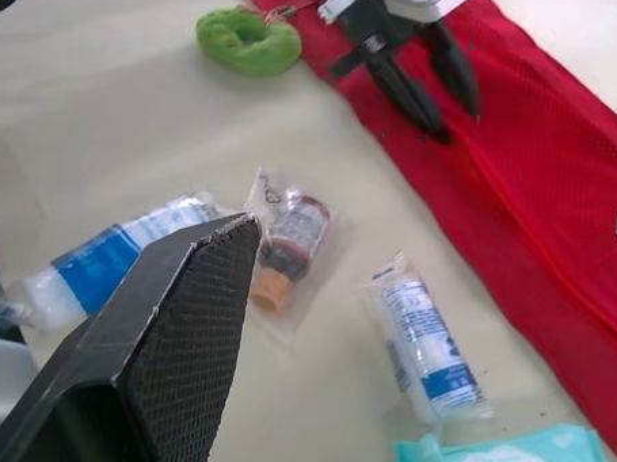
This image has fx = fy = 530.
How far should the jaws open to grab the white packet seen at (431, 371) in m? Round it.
My estimate is 0.03 m.

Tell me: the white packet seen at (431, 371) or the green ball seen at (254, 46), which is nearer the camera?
I'd say the white packet.

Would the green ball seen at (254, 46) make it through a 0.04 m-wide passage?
no

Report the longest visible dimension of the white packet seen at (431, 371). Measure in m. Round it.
Around 0.09 m, longest side.

